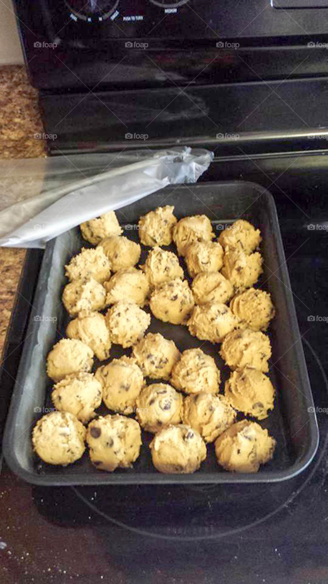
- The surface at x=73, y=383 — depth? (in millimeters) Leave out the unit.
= 683
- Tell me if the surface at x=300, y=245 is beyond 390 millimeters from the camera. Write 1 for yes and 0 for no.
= 1
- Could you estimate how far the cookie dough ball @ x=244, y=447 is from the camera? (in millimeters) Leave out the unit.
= 638
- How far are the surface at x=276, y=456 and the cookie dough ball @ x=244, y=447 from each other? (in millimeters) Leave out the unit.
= 36
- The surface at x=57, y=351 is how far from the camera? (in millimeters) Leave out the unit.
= 705
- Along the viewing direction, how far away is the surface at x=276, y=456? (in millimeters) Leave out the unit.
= 658
